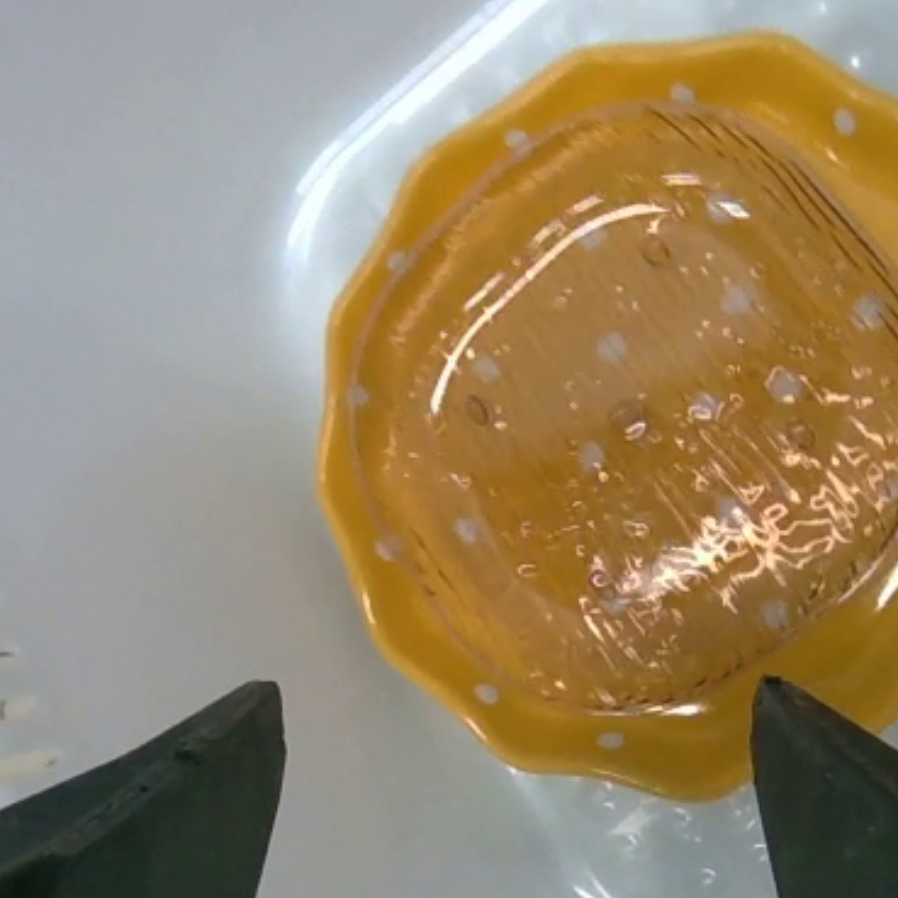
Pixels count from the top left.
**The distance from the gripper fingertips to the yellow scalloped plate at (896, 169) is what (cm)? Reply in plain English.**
About 17 centimetres.

